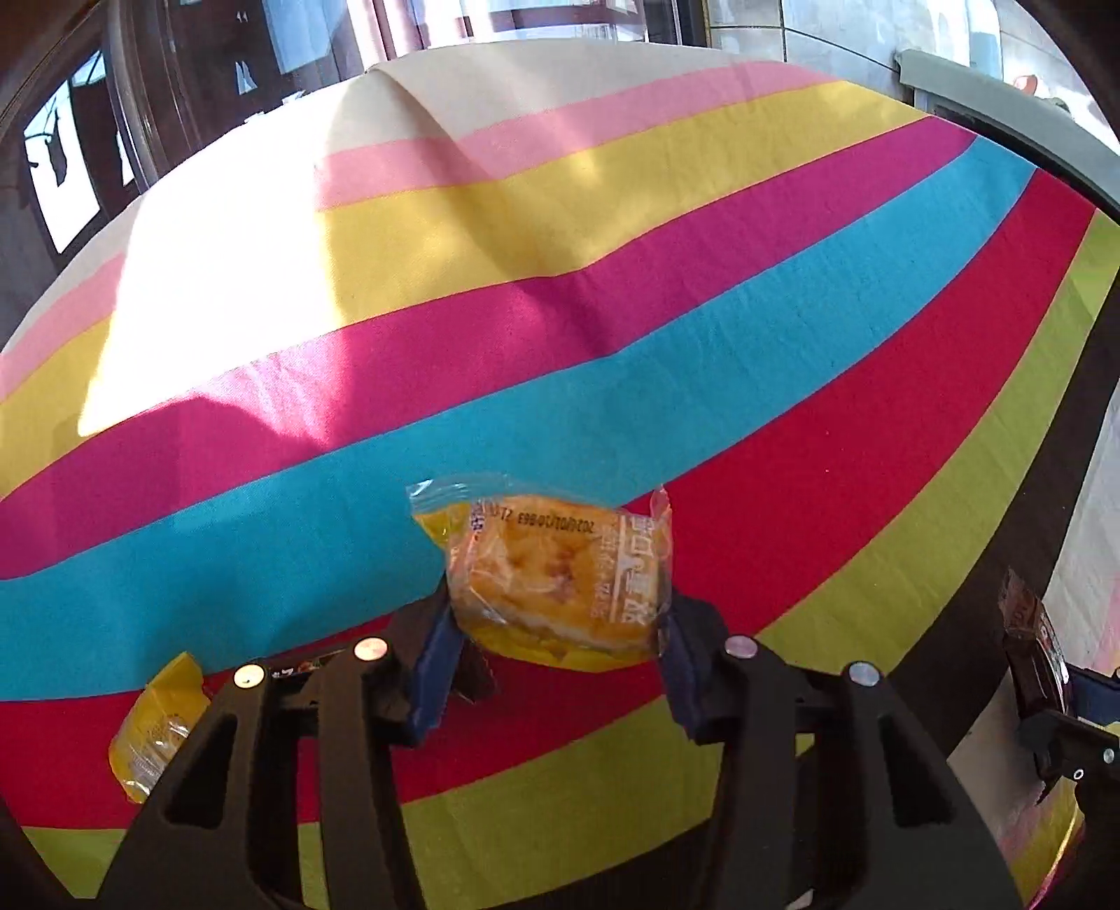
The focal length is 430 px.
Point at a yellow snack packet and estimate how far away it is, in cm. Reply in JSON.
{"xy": [554, 582], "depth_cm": 9.2}
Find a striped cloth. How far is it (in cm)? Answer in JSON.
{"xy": [771, 292], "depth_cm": 17.4}
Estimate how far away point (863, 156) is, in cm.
15.7
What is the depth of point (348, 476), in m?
0.137
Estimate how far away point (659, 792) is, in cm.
9.6
